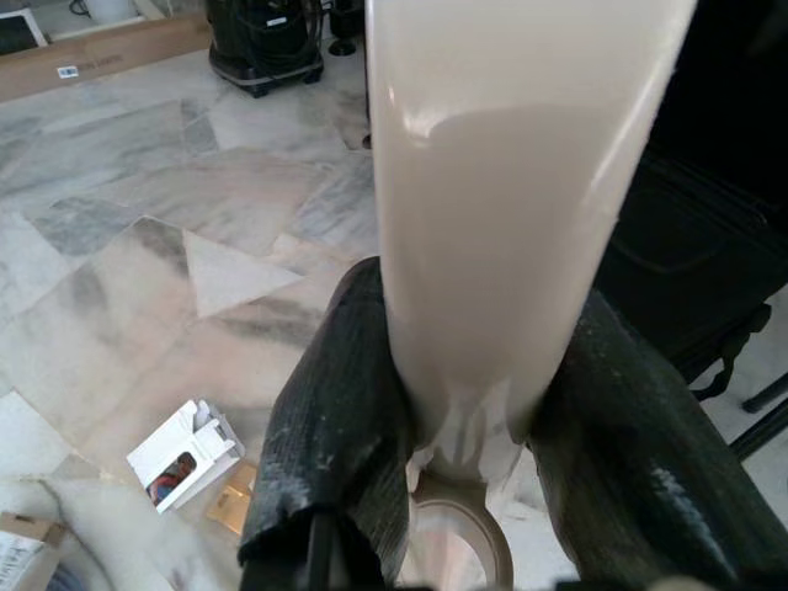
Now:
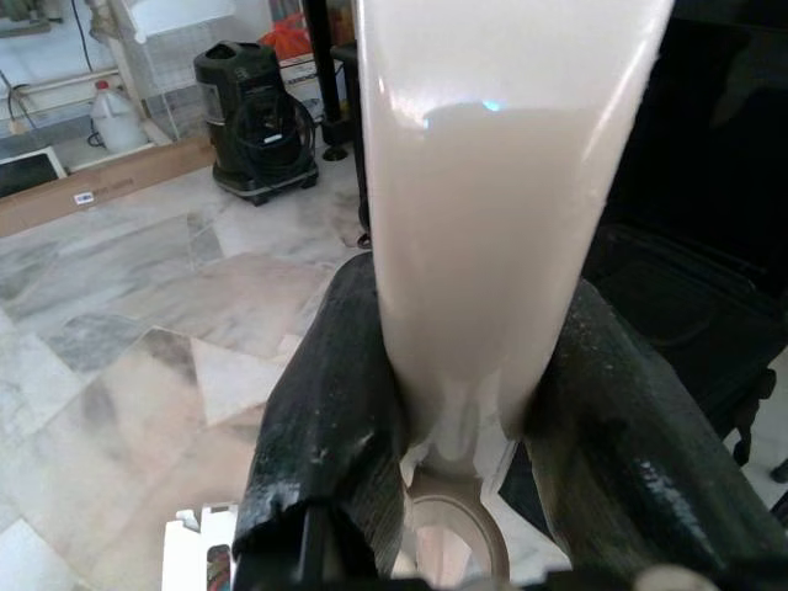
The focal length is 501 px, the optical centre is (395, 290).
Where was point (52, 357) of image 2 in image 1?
[39, 238]
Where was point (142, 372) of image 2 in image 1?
[132, 260]
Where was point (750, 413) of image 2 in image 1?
[738, 344]
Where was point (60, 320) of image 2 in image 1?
[46, 202]
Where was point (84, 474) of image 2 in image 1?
[75, 355]
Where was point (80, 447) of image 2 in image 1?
[70, 329]
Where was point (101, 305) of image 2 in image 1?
[89, 189]
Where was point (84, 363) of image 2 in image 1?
[72, 247]
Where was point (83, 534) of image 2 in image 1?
[75, 410]
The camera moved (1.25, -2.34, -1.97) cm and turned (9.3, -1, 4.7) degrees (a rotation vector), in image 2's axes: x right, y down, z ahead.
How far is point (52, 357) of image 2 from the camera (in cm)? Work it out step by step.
Match in image 1: (39, 238)
Lens distortion: small
Without the rotation = (39, 238) rotated by (-9.3, 1, -4.7) degrees = (52, 348)
Disparity in y = 348 - 357 = -9 px, too small to triangulate
Depth ≈ 112.0 cm
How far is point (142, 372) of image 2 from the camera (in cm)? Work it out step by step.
Match in image 1: (132, 260)
Lens distortion: small
Without the rotation = (132, 260) rotated by (-9.3, 1, -4.7) degrees = (143, 363)
Disparity in y = 363 - 372 = -9 px, too small to triangulate
Depth ≈ 106.7 cm
